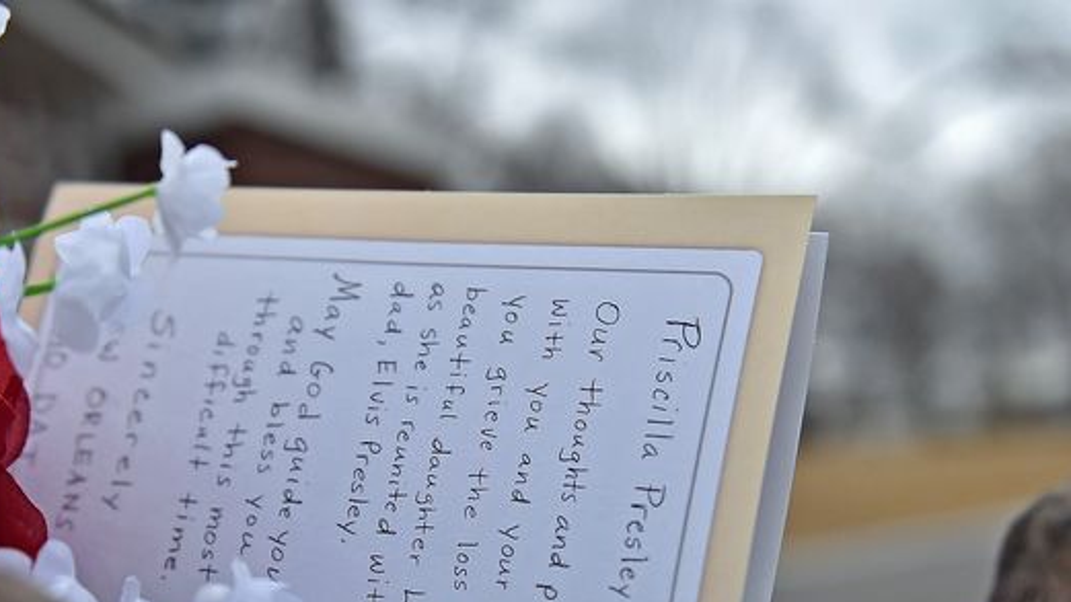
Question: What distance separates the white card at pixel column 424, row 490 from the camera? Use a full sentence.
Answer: Along the camera's viewing axis, the white card at pixel column 424, row 490 is 51.9 cm out.

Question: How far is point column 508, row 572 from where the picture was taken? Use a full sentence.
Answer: The depth of point column 508, row 572 is 50.3 cm.

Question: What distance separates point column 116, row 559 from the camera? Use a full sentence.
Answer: Along the camera's viewing axis, point column 116, row 559 is 55.2 cm out.

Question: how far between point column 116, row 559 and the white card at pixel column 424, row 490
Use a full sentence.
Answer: The Euclidean distance from point column 116, row 559 to the white card at pixel column 424, row 490 measures 8.2 cm.

